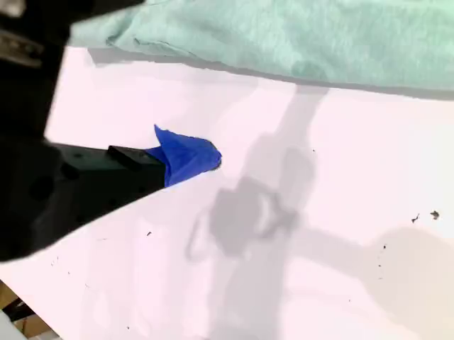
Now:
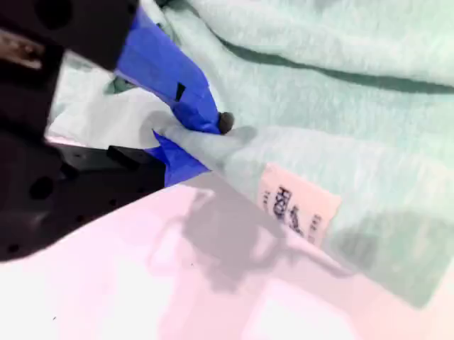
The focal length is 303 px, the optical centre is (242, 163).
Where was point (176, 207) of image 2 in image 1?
[287, 134]
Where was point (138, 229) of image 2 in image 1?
[243, 162]
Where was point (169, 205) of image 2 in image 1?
[279, 132]
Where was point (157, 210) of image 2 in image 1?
[264, 140]
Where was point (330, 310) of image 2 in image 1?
out of view
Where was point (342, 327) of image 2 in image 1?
out of view
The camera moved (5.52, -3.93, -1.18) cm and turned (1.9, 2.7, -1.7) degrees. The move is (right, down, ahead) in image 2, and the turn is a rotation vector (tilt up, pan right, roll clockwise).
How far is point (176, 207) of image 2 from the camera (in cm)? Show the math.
In image 1: (287, 134)
Lens distortion: small
Without the rotation = (287, 134) rotated by (-1.9, -2.7, 1.7) degrees = (273, 145)
Shift in x = 273 - 176 = 97 px
Pixels from centre = 273 - 242 = 31 px
Depth = (focal length × move right - pixels from centre × move ahead) / shift = (303 × 5.52 - 31 × (-1.18)) / 97 = (1672.56 - (-36.58)) / 97 = 1709.14 / 97 = 17.6 cm
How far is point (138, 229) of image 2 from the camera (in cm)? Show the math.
In image 1: (243, 162)
Lens distortion: too large to triangulate
Estimated depth ≈ 18.7 cm
